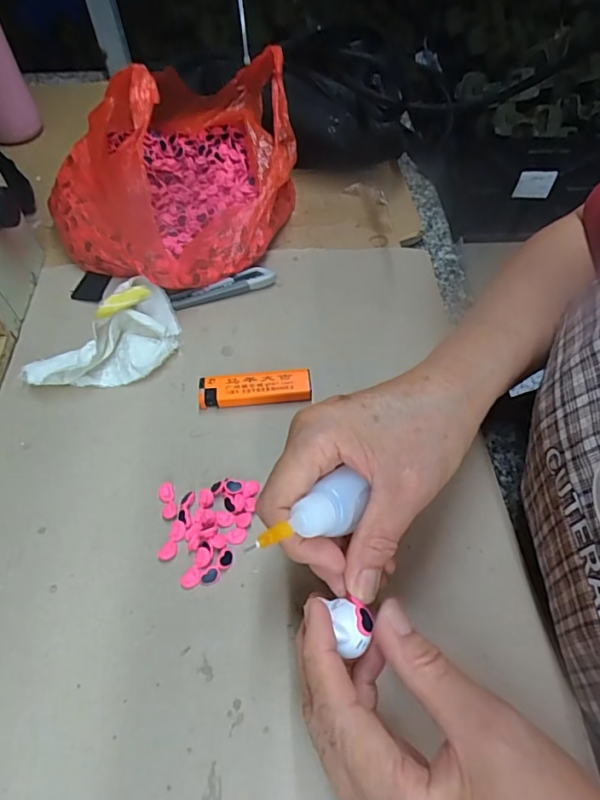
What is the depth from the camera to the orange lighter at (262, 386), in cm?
35.0
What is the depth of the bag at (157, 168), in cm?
39.2
